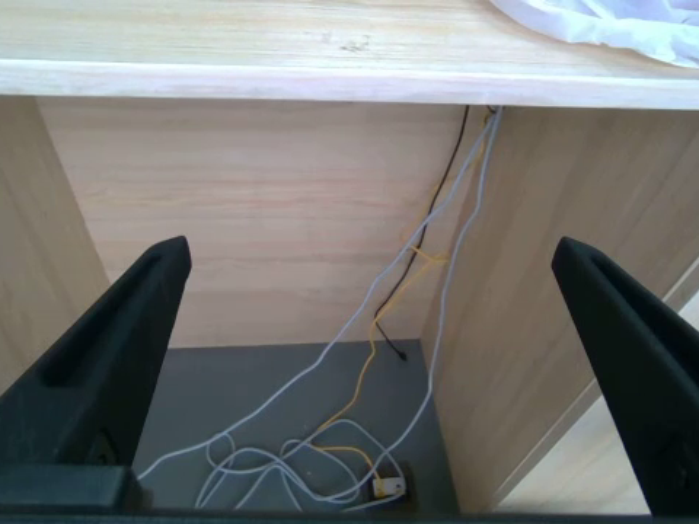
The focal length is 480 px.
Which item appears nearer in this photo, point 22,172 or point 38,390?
point 38,390

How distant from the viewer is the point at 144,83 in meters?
0.26

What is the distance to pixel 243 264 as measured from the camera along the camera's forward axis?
98.3 cm

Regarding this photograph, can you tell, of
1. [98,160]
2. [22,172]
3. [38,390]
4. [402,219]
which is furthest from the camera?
[402,219]

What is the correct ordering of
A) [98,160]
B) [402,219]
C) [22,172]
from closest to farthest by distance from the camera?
[22,172], [98,160], [402,219]

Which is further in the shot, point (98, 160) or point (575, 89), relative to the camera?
point (98, 160)

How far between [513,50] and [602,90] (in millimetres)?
59

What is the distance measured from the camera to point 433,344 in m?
1.14

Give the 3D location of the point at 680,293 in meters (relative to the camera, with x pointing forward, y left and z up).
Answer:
(0.467, -0.323, -0.031)

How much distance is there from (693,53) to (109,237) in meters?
0.90

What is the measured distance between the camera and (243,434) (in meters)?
1.04

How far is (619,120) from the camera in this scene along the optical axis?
529 mm

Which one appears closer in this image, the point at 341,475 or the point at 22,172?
the point at 22,172

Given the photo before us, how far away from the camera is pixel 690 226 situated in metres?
0.45

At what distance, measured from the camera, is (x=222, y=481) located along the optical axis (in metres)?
0.98

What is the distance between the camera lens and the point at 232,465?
3.282ft

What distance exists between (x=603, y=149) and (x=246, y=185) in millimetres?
556

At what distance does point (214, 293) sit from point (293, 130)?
1.429ft

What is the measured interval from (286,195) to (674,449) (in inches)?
32.16

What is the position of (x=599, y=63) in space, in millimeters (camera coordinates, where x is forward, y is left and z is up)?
(293, -151, 120)

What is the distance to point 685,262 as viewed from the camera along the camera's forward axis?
456 mm

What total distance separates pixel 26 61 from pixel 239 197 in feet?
2.01

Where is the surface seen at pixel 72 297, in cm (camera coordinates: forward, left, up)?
(78.9, 47.2, -6.2)
